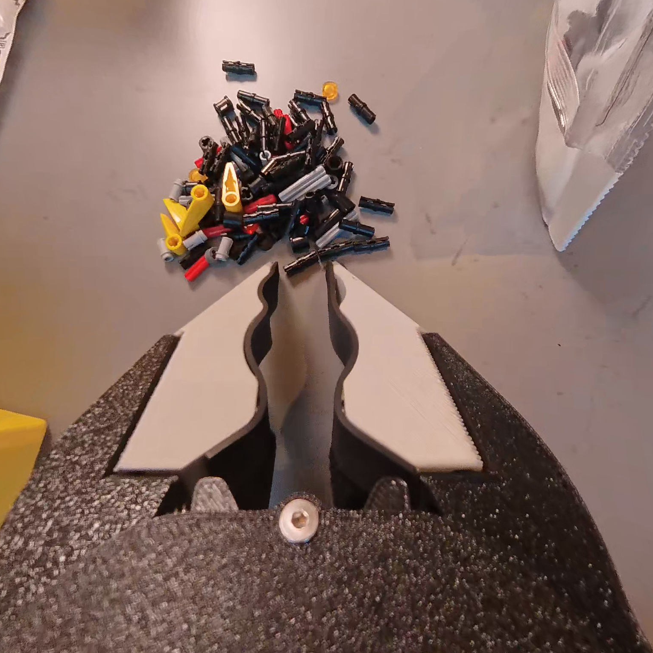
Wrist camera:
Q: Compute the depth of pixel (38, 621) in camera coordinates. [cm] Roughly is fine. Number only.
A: 4
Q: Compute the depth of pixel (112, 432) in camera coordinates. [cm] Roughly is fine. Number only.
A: 7
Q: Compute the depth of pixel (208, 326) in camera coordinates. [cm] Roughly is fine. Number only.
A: 10
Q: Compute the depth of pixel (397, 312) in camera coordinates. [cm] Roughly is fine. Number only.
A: 11
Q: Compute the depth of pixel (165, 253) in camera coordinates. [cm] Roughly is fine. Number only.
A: 15
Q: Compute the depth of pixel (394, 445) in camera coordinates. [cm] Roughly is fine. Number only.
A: 7
